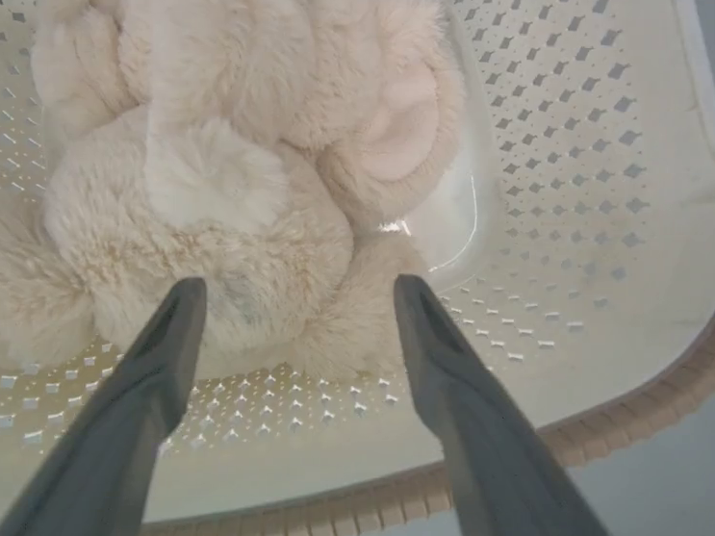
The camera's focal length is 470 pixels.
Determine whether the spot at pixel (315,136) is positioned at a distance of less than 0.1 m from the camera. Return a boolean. false
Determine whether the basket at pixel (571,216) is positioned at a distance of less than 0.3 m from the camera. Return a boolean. true
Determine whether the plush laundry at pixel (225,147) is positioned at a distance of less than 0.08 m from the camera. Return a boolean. false
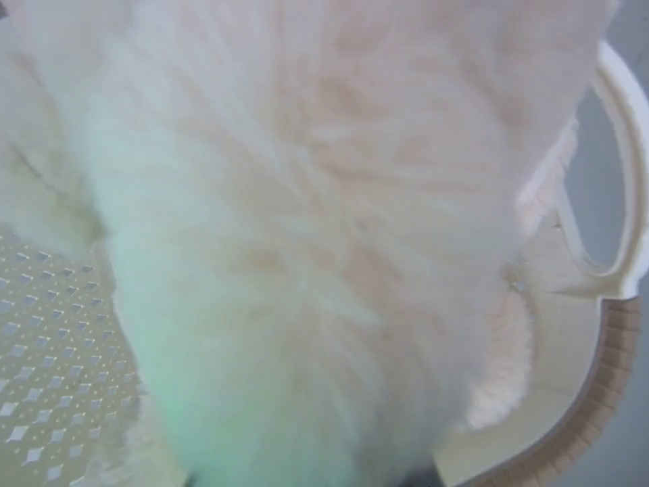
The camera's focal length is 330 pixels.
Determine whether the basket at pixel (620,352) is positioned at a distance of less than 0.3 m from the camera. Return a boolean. true
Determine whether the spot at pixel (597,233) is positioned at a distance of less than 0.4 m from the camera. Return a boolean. true
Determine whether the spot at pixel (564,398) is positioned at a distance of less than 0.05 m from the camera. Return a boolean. false
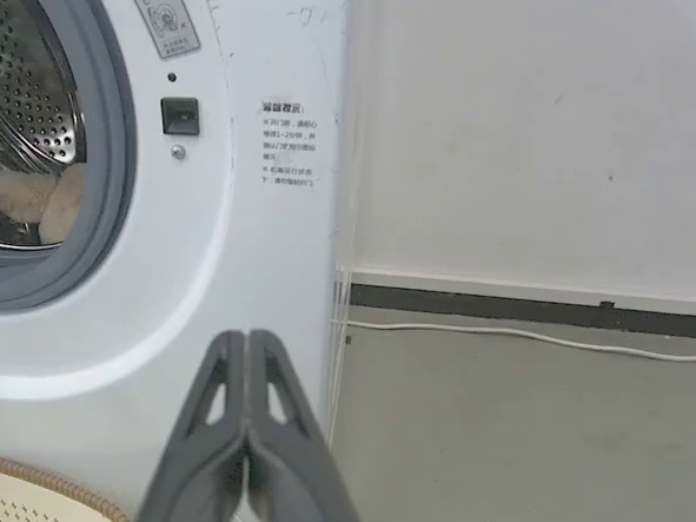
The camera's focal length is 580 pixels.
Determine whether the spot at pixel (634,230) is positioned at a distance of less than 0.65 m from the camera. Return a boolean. false
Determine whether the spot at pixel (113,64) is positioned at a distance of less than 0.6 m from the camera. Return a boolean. true
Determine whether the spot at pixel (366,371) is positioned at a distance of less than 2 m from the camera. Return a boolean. true
